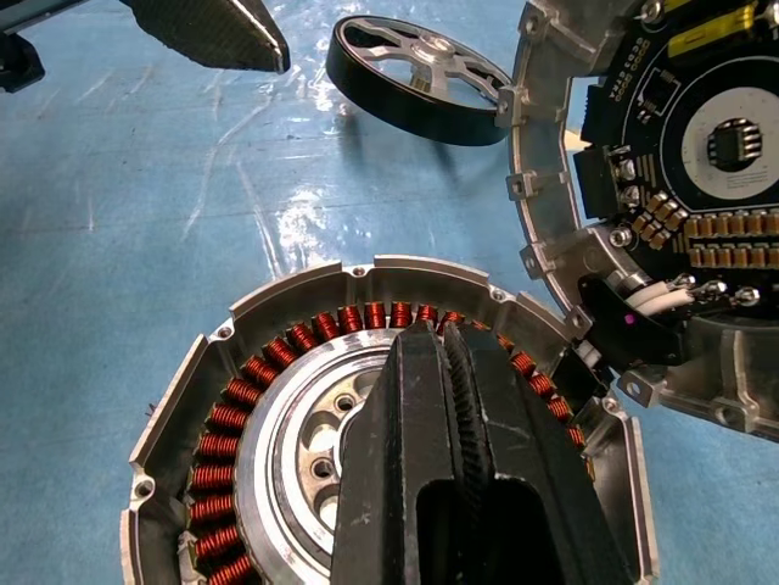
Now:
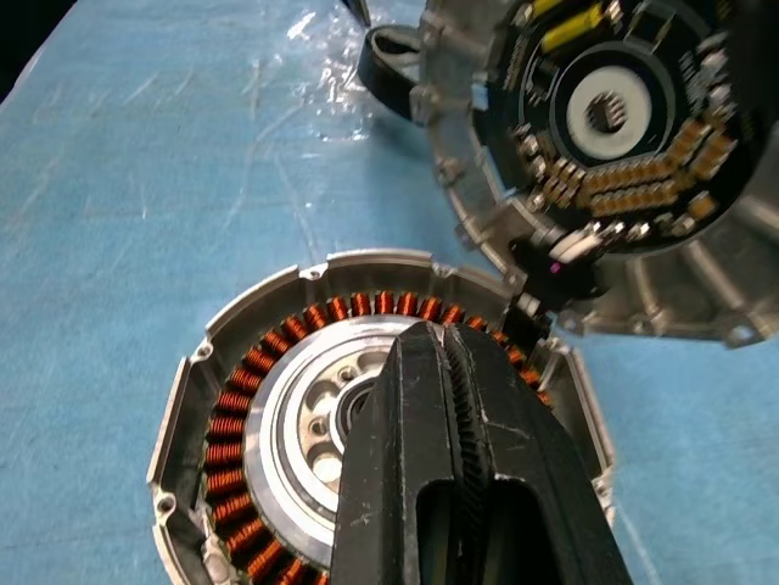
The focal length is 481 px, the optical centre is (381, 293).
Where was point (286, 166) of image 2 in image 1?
[250, 171]
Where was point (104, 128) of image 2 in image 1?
[50, 132]
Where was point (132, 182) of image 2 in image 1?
[78, 192]
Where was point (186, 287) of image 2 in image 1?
[134, 311]
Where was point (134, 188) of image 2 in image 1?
[81, 198]
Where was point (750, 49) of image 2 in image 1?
out of view
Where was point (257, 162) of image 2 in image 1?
[218, 167]
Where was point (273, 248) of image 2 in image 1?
[233, 264]
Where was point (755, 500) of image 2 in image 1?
out of view
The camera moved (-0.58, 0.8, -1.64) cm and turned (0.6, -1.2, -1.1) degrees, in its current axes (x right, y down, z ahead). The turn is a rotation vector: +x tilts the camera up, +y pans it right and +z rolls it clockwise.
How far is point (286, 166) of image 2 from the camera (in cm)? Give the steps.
Same point in image 1: (250, 171)
Lens distortion: small
With the camera's turn undone = (250, 171) rotated by (-0.6, 1.2, 1.1) degrees = (263, 175)
Disparity in x = 263 − 286 = -23 px
Pixels from centre = 263 − 381 = -118 px
Depth = (focal length × move right − pixels from centre × move ahead) / disparity = (481 × (-0.58) − (-118) × (-1.64)) / (-23) = (-278.98 − 193.52) / (-23) = -472.5 / (-23) = 20.5 cm
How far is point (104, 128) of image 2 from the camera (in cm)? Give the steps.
Same point in image 1: (50, 132)
Lens distortion: small
With the camera's turn undone = (50, 132) rotated by (-0.6, 1.2, 1.1) degrees = (69, 134)
Disparity in x = 69 − 104 = -35 px
Pixels from centre = 69 − 381 = -312 px
Depth = (focal length × move right − pixels from centre × move ahead) / disparity = (481 × (-0.58) − (-312) × (-1.64)) / (-35) = (-278.98 − 511.68) / (-35) = -790.66 / (-35) = 22.6 cm
